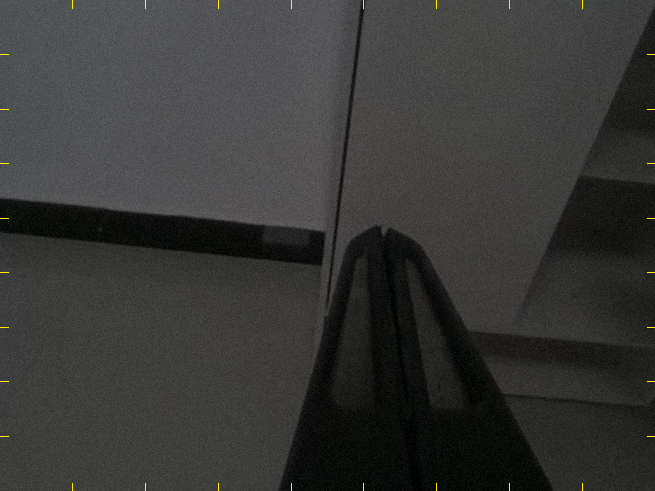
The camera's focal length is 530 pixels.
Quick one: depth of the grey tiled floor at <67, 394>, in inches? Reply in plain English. I'd say 29.6 in.
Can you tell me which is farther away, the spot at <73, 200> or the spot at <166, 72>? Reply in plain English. The spot at <73, 200>, I'd say.
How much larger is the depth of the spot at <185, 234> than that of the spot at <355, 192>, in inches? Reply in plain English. Roughly 14.9 in.
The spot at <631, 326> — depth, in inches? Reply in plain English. 29.8 in, roughly.
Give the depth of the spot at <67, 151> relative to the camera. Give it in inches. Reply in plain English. The depth is 35.7 in.
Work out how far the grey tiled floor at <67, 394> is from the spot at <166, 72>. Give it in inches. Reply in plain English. 19.7 in
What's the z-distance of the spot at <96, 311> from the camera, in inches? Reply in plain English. The camera is 34.1 in from the spot at <96, 311>.
